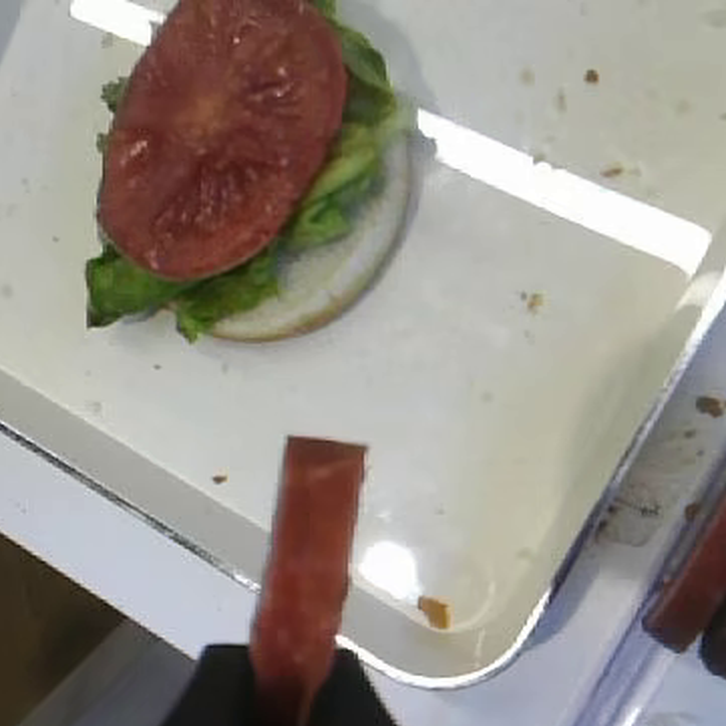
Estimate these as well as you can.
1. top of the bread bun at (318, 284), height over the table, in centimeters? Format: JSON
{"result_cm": 2}
